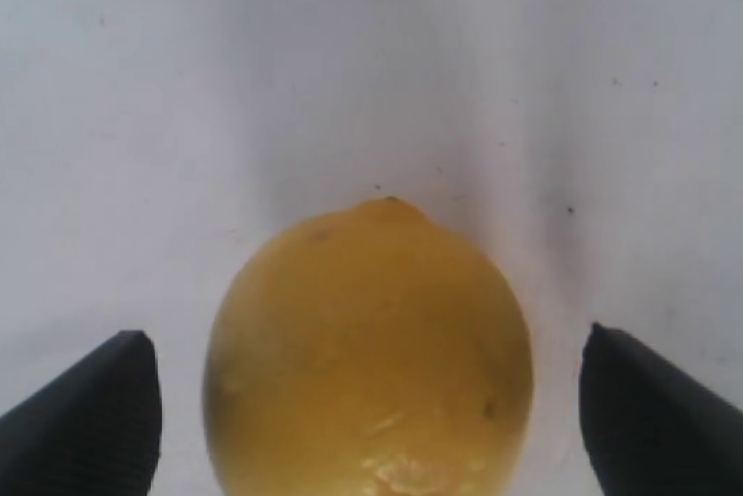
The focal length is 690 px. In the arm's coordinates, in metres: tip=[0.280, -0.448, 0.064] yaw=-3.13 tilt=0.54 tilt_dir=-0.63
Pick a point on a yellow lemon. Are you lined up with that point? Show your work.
Yellow lemon: pixel (372, 380)
Going straight down, the gripper lands at: (370, 379)
Offset right in the picture ≈ 0.012 m
Offset up in the picture ≈ 0.009 m
Picture right, in the arm's axes = (cos(yaw), sin(yaw)) = (cos(-3.13), sin(-3.13)) = (-1.000, -0.012)
Picture up, in the arm's axes = (-sin(yaw), cos(yaw)) = (0.012, -1.000)
Move = offset right × picture right + offset up × picture up = 0.012 × (-1.000, -0.012) + 0.009 × (0.012, -1.000) = (-0.012, -0.009) m
Target = tip + move = (0.280, -0.448) + (-0.012, -0.009) = (0.268, -0.457) m
Length of the move = √((-0.012)² + (-0.009)²) = 0.015 m
Lined up (within 0.02 m)? 0.015 < 0.02, so yes
